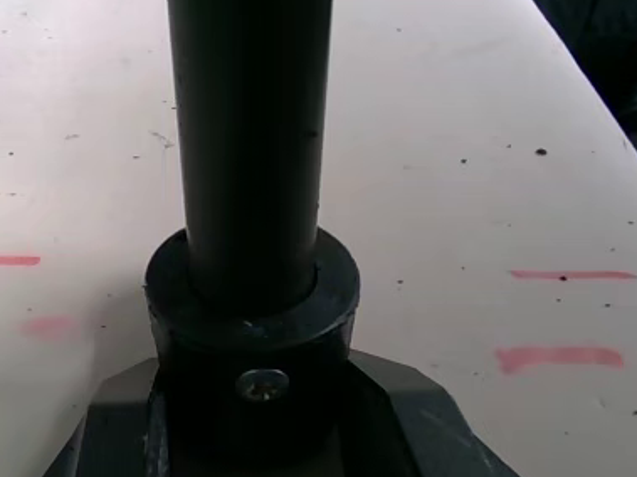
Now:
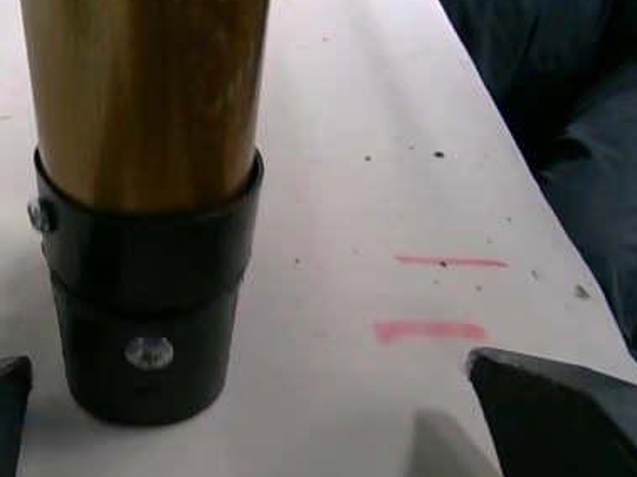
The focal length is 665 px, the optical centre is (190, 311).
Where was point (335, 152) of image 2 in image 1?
[426, 154]
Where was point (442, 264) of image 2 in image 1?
[563, 279]
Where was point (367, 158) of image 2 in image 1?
[463, 161]
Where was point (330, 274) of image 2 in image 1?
[439, 296]
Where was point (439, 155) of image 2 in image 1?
[541, 153]
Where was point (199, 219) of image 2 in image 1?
moved
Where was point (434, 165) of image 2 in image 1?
[537, 164]
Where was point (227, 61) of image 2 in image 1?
moved
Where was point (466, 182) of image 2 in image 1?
[575, 181]
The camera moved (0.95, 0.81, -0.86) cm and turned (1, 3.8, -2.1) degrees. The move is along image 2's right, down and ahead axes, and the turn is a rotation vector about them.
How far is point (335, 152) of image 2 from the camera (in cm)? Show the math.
Match in image 1: (426, 154)
Lens distortion: small
Without the rotation = (426, 154) rotated by (-1, -3.8, 2.1) degrees = (382, 177)
Shift in x = 382 - 335 = 47 px
Pixels from centre = 382 - 190 = 192 px
Depth = (focal length * move right - pixels from centre * move ahead) / shift = (665 * 0.95 - 192 * (-0.86)) / 47 = (631.75 - (-165.12)) / 47 = 796.87 / 47 = 17.0 cm
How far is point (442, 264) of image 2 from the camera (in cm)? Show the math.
Match in image 1: (563, 279)
Lens distortion: small
Without the rotation = (563, 279) rotated by (-1, -3.8, 2.1) degrees = (508, 304)
Shift in x = 508 - 442 = 66 px
Pixels from centre = 508 - 190 = 318 px
Depth = (focal length * move right - pixels from centre * move ahead) / shift = (665 * 0.95 - 318 * (-0.86)) / 66 = (631.75 - (-273.48)) / 66 = 905.23 / 66 = 13.7 cm
